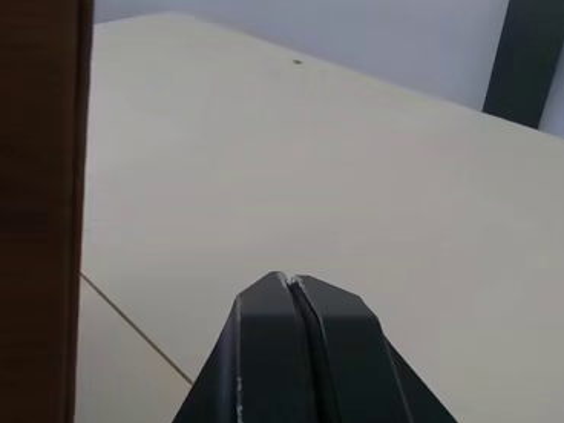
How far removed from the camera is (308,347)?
0.07 metres

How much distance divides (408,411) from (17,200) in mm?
49

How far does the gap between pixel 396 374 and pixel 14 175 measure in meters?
0.05

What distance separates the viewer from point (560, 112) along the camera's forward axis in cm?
63.9

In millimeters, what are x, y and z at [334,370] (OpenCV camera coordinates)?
(6, 18, 66)

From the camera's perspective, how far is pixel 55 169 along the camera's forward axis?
0.07 m

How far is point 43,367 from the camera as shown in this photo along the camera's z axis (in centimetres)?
7.5

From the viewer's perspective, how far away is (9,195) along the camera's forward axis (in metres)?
0.06

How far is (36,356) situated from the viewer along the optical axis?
74mm

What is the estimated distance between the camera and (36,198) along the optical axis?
0.07 m

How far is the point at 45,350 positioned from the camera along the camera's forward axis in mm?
74

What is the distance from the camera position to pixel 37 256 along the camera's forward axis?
6.9 cm

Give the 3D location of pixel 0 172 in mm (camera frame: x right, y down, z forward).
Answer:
(-30, -4, 63)

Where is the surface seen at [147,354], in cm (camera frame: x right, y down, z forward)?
(-5.9, 6.3, 25.8)
